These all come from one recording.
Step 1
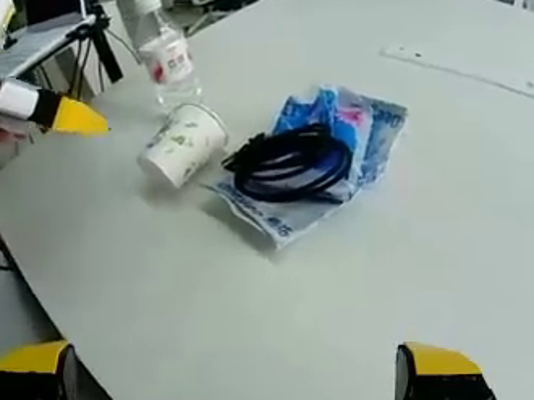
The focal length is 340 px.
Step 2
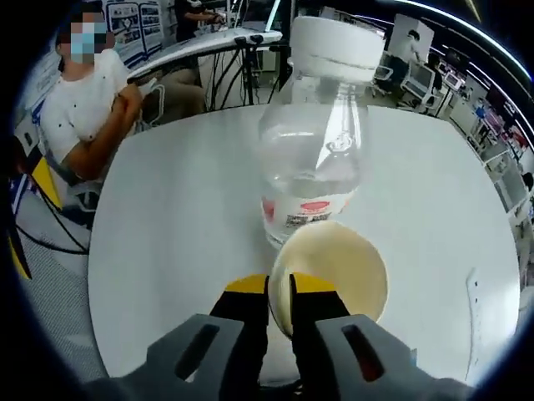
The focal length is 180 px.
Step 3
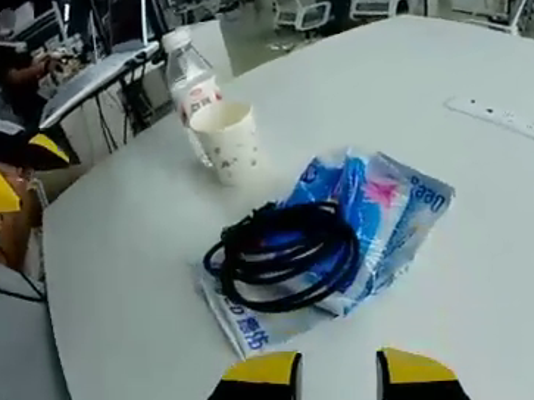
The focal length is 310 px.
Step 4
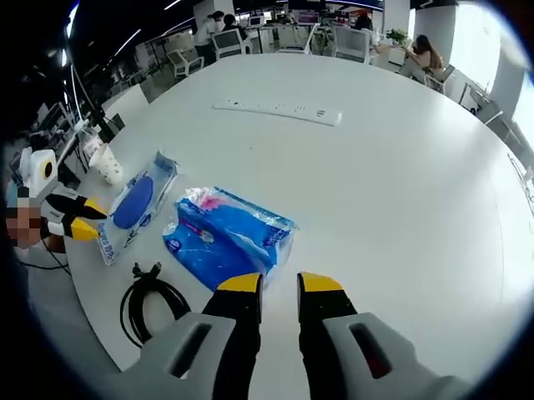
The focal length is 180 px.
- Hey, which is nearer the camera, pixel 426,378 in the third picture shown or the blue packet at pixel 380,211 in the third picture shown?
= pixel 426,378 in the third picture shown
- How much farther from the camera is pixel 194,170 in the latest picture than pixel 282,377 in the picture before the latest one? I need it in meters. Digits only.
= 0.180
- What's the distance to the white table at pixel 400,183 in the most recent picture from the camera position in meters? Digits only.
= 0.209
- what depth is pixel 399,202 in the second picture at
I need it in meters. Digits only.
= 0.205
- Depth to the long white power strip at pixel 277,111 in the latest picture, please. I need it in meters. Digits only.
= 0.329
